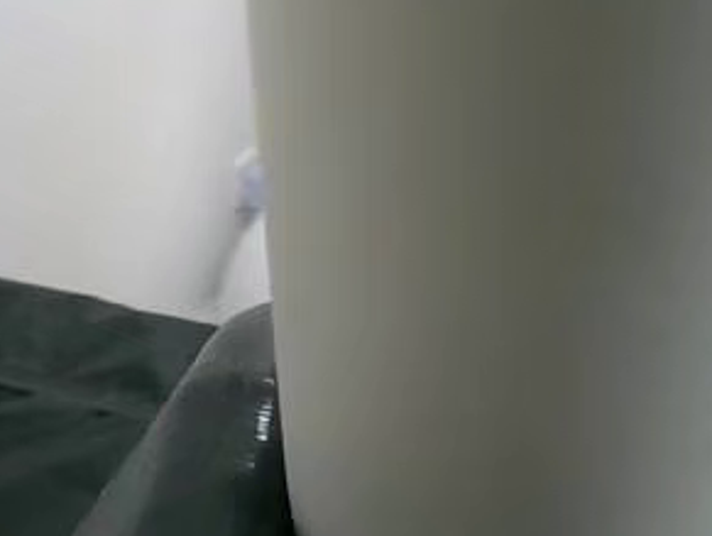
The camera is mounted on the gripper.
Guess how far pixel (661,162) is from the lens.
About 5.3 centimeters from the camera.
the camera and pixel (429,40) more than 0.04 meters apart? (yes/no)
yes
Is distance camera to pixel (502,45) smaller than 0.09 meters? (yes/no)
yes
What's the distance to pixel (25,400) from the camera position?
Estimated at 60.2 centimeters.
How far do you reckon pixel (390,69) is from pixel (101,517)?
About 3.5 centimeters.
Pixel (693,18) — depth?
Close to 4.9 centimeters.
